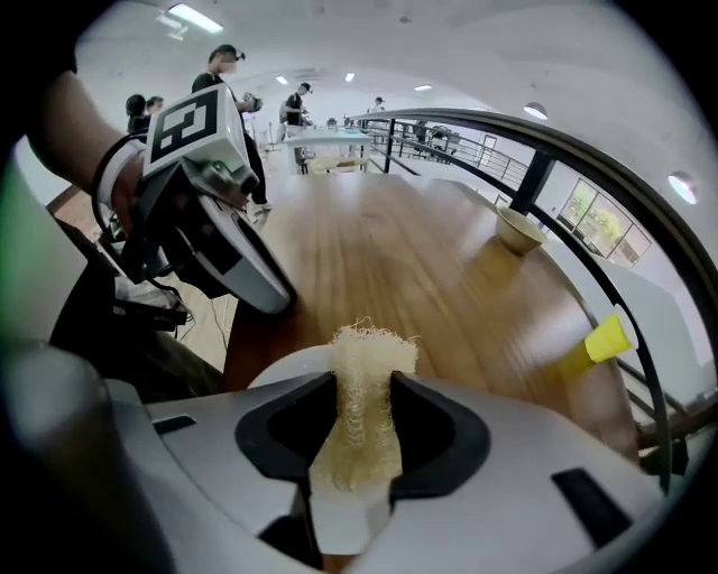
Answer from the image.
[request] What's the length of the vector from the spot at <236, 237> to the spot at <479, 360> in centimeters? Format: JSON
[reply] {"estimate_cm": 22.9}
[request] What's the length of the vector from the spot at <239, 343> to the spot at <484, 164> in centimeters? Format: JSON
[reply] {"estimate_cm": 546.7}
[request] What's the length of the vector from the spot at <315, 136> to the spot at <312, 358> in centimeters? Format: JSON
[reply] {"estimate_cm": 190.8}
